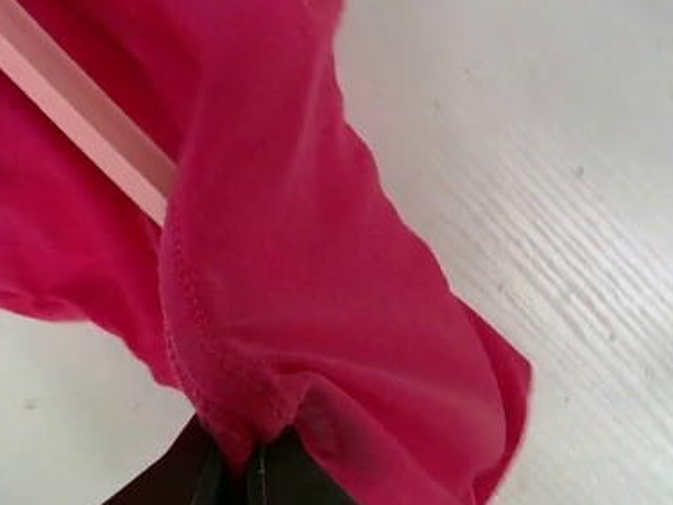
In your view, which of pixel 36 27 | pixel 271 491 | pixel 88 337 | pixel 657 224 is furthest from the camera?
pixel 88 337

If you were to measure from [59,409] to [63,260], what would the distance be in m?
0.068

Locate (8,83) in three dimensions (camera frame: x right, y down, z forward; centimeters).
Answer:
(-13.2, -6.8, 27.8)

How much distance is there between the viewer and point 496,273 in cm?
28.0

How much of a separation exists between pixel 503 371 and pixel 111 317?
0.156 meters

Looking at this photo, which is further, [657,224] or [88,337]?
[88,337]

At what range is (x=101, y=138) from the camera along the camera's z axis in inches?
6.05

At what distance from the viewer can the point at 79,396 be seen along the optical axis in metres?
0.295

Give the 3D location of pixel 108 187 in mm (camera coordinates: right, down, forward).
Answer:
(-89, -25, 272)

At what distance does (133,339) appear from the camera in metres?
0.285

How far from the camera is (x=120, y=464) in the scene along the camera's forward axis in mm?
290

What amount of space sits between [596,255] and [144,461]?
200 millimetres

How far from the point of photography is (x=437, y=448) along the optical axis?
20.0 cm

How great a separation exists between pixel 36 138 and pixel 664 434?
26.7cm

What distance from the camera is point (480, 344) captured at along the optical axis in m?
0.263

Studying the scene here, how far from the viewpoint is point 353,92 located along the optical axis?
0.293 m

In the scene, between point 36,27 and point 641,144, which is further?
point 641,144

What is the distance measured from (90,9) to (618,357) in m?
0.217

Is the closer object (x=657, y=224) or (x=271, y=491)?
(x=271, y=491)

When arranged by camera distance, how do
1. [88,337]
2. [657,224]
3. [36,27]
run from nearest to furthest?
1. [36,27]
2. [657,224]
3. [88,337]

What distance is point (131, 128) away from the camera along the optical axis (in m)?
0.161

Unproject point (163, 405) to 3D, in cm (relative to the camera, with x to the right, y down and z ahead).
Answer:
(-7.3, 6.5, 29.1)

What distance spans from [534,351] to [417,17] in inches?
5.49
